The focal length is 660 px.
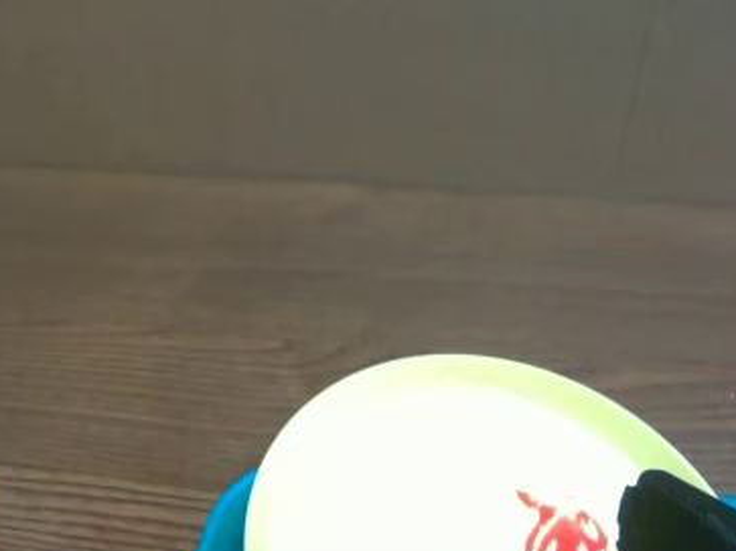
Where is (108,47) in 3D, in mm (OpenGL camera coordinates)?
(-243, 214, -593)

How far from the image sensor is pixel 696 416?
1.213 ft

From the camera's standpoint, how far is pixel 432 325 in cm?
43.3

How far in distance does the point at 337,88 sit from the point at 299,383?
0.318m

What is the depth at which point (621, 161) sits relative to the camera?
60.7 centimetres

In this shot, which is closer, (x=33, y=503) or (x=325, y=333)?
(x=33, y=503)

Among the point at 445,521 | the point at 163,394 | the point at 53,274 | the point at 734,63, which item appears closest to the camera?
the point at 445,521

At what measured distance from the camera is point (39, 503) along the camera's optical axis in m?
0.292

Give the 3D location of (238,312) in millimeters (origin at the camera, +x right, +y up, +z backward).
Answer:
(-87, -25, -435)

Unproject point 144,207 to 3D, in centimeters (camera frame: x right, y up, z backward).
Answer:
(-20.0, 6.1, -57.3)

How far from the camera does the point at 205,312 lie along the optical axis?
17.08 inches

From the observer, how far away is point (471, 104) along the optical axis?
1.943 feet

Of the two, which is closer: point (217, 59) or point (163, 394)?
point (163, 394)

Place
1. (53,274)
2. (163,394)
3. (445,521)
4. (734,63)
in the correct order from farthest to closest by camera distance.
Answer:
(734,63) > (53,274) > (163,394) > (445,521)

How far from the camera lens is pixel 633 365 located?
0.404 meters

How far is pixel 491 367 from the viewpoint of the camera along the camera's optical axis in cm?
32.0

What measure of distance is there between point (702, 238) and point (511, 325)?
21.9 centimetres

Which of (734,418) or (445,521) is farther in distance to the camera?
(734,418)

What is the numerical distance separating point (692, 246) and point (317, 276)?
29.9cm

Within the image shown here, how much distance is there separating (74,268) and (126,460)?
0.212 metres

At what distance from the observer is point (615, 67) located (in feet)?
1.866

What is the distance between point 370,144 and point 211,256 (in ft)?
0.656
